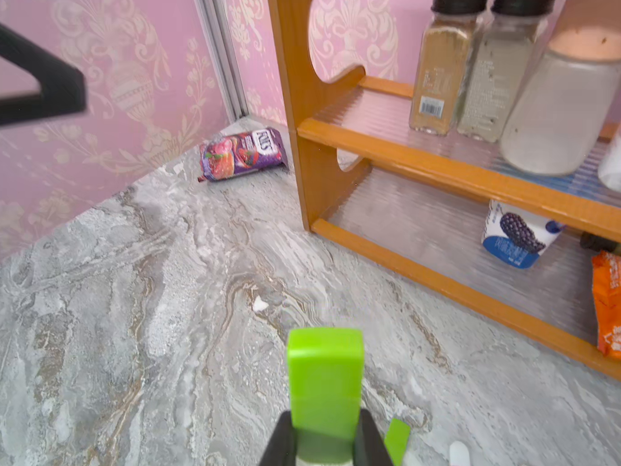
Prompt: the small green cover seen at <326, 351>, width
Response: Roughly 18 mm

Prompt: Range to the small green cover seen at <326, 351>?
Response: Roughly 73 mm

